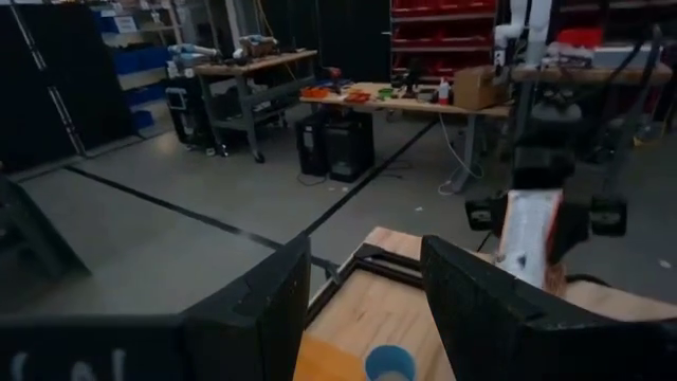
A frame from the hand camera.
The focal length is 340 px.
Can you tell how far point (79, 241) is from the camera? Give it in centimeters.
Depth: 261.7 cm.
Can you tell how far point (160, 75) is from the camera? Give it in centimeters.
Depth: 544.6 cm.
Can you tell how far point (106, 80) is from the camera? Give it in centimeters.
Depth: 457.0 cm.
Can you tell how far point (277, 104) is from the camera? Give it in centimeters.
Depth: 407.2 cm.
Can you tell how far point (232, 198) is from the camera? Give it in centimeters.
Depth: 309.9 cm.
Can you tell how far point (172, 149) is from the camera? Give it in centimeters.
Depth: 436.6 cm.
